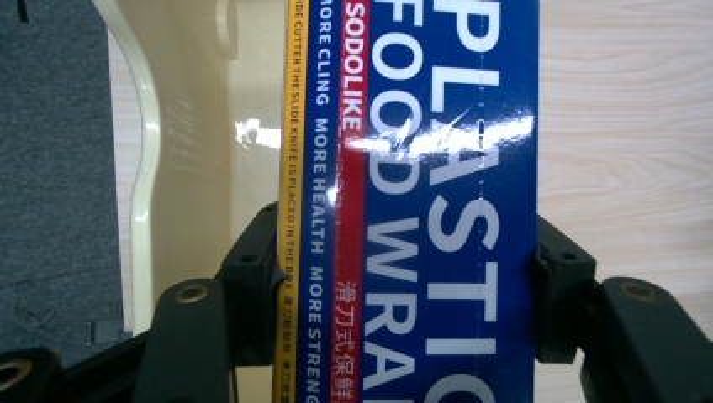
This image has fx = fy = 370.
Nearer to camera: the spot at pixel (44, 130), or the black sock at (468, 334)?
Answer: not in this picture
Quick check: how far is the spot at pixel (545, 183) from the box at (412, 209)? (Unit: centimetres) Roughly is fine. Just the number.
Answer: 35
